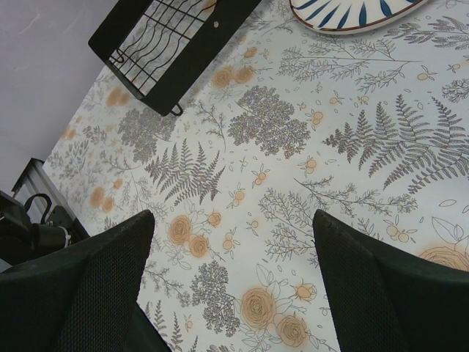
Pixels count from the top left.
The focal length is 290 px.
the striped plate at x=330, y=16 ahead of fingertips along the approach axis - 31 cm
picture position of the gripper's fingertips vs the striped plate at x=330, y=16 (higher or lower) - lower
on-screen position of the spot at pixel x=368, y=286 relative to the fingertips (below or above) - below
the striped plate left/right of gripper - right
